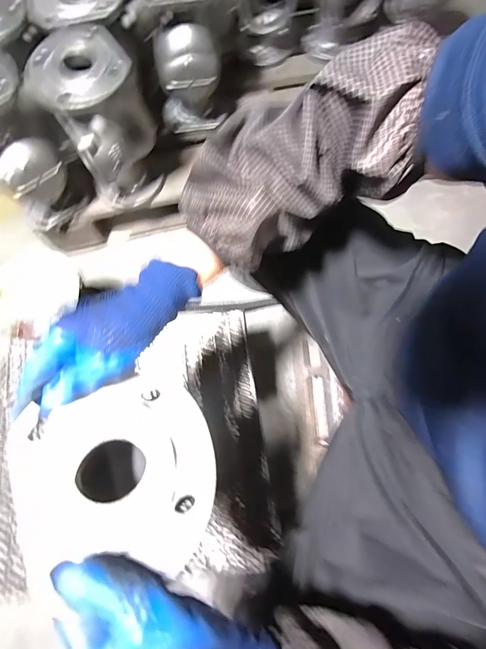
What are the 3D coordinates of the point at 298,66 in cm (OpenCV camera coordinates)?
(15.2, -73.5, 81.2)

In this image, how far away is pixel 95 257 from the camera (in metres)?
0.79

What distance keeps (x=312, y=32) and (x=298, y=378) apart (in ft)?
3.14

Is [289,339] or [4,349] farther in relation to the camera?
[289,339]

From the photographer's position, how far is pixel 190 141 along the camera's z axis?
74.5cm

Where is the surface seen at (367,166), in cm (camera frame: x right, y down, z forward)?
(8.2, -10.7, 20.0)

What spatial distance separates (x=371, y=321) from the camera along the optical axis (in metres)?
0.39

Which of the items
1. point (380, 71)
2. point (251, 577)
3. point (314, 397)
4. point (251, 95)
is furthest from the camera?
point (251, 95)

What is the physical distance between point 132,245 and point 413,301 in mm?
701

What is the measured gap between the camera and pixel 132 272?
81.3 cm

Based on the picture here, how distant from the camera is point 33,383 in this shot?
0.731 feet

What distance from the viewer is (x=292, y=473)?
0.68 meters

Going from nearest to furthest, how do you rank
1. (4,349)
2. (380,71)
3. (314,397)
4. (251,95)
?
(380,71) → (4,349) → (314,397) → (251,95)

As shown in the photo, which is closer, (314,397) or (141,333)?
(141,333)

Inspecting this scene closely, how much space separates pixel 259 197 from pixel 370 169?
7.5 cm

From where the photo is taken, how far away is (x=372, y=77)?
17.6 cm

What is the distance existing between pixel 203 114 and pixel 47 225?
475 mm

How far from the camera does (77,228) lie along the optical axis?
26.81 inches

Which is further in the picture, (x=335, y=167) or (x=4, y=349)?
(x=4, y=349)

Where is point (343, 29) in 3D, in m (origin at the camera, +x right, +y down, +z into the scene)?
(0.260, -0.781, 0.755)

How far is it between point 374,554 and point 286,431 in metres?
0.39

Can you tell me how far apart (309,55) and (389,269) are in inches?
32.81

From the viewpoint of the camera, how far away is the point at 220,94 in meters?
0.77
